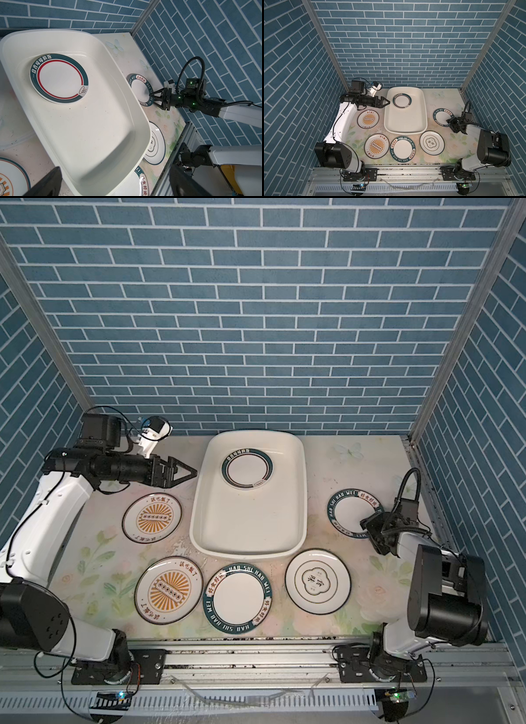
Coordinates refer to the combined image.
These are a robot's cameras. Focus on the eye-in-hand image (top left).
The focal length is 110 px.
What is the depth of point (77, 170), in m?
0.319
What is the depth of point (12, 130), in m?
0.285
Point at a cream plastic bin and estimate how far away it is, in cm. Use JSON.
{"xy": [91, 135], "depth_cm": 37.3}
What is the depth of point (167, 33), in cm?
67.7
